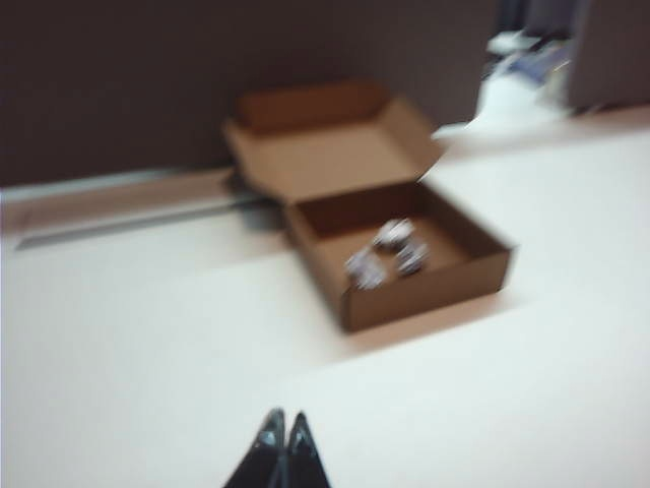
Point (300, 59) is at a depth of 719 mm.
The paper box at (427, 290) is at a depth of 484 mm.
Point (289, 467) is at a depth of 81 mm.
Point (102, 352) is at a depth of 462 mm.
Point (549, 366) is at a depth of 450 mm.
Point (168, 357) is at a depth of 456 mm.
